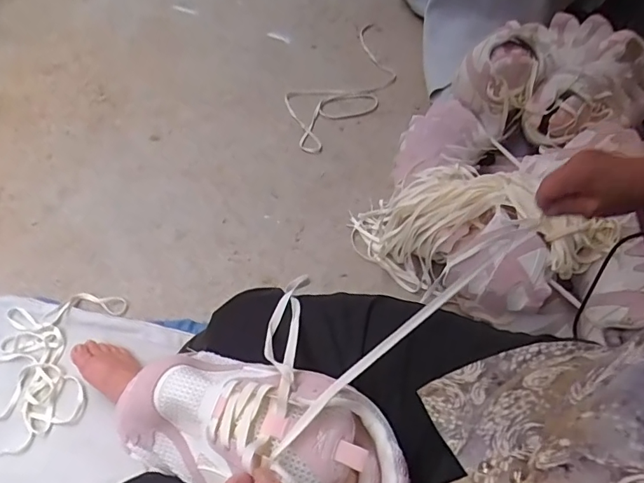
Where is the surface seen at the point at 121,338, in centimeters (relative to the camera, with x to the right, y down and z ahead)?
(-35.8, 17.3, 85.0)

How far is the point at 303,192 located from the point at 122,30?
0.777 metres

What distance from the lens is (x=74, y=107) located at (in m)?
1.139

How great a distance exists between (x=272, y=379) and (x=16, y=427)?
0.629m

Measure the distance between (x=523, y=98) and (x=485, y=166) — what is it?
0.590 ft

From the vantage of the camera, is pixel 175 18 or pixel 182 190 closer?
pixel 182 190

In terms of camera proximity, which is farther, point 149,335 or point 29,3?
point 29,3

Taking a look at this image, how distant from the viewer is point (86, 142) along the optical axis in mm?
1091

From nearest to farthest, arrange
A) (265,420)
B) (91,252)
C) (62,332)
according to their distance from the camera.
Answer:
(265,420)
(62,332)
(91,252)

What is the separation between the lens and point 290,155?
108.3cm

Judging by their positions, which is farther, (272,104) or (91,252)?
(272,104)

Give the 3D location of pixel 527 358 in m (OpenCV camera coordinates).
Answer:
(0.169, 0.096, 0.389)

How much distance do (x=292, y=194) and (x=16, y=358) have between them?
0.594 meters

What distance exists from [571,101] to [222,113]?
0.756 m

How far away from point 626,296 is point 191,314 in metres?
0.703

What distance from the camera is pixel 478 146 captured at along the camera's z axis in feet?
3.030

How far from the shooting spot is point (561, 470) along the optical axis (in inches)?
8.11

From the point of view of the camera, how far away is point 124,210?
1.013 metres

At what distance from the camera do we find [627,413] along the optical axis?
209mm

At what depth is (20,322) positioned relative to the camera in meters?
0.859

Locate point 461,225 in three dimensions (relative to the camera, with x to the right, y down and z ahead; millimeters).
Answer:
(239, -27, 812)

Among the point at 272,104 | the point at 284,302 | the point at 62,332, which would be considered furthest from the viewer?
the point at 272,104

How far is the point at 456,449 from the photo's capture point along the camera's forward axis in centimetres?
32.8
